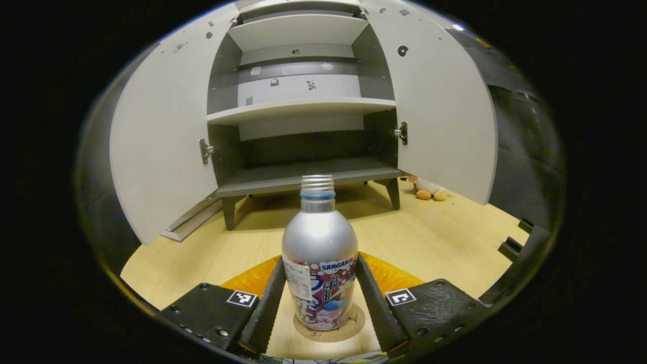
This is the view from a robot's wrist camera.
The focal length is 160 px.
Measured in 3D, the distance from the spot at pixel (205, 150) to the spot at pixel (371, 94) is 512 mm.
In this image, the depth of the silver bottle at pixel (319, 253) is roughly 91 mm.
The camera depth at the spot at pixel (205, 150) is 261 mm.
Looking at the spot at pixel (422, 225) and the spot at pixel (371, 94), the one further back is the spot at pixel (371, 94).
The distance between the lens and the spot at pixel (220, 119) is 272 mm.
Subtracting the depth of the spot at pixel (438, 96) from that of the spot at pixel (401, 121) gives 124 mm.
